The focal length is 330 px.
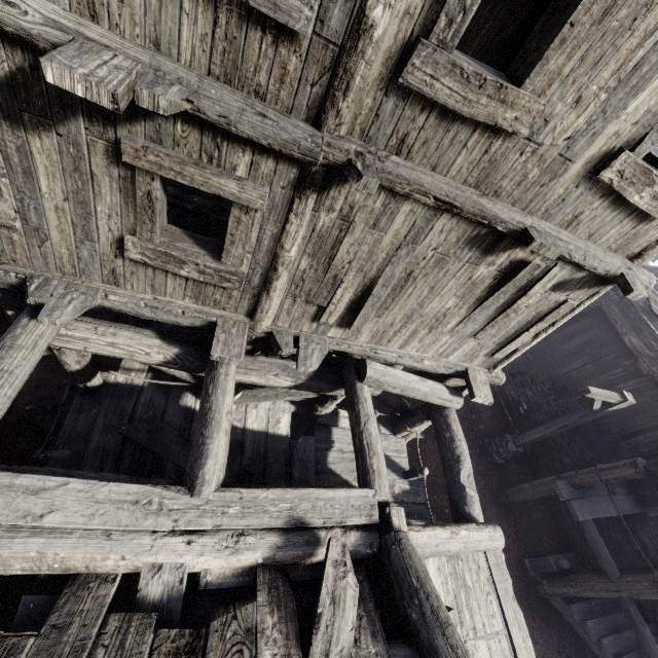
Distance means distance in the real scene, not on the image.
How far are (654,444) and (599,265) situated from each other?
8395 mm

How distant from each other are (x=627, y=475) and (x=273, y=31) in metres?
10.9

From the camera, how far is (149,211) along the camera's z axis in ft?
11.6

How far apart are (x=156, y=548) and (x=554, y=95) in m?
5.43

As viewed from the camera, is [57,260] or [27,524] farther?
[57,260]

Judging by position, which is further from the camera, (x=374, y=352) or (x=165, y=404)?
(x=165, y=404)

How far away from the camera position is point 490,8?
5.14 meters

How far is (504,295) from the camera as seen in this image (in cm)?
471

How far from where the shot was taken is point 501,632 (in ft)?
14.1

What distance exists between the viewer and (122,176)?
10.7 feet

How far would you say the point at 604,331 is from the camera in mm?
10641

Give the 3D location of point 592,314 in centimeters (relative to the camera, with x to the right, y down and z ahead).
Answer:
(884, -50, 1103)

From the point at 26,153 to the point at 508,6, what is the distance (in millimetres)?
6403

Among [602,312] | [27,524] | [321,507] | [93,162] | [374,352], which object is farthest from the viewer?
[602,312]

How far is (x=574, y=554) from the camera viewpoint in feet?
34.2

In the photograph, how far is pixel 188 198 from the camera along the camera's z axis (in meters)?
5.98

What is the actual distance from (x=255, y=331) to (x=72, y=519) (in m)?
2.91

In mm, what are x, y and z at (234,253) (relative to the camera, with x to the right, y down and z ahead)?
(-1135, -912, 3969)

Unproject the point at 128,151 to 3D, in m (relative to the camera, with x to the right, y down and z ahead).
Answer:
(-1.84, -1.62, 3.01)

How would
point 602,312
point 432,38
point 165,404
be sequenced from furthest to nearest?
point 602,312 > point 165,404 > point 432,38

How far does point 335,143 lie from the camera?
3037mm

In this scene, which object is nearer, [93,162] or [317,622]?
[317,622]

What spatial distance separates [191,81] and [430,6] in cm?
191
